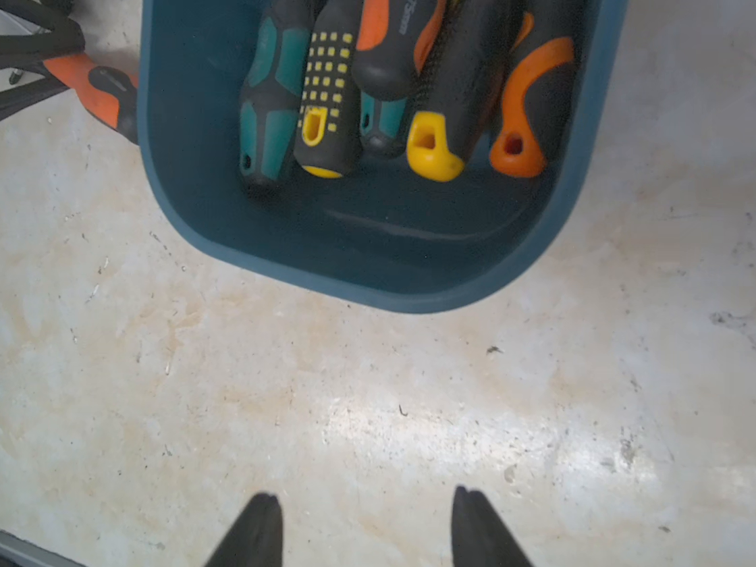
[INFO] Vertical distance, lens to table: 19.1 cm
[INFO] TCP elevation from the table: 10.9 cm
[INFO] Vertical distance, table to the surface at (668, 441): 0.0 cm
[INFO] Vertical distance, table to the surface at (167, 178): 6.2 cm
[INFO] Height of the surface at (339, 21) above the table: 2.5 cm
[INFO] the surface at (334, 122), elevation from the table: 2.8 cm
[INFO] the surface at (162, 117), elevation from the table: 5.9 cm
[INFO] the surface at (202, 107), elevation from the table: 4.1 cm
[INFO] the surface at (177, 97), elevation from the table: 5.3 cm
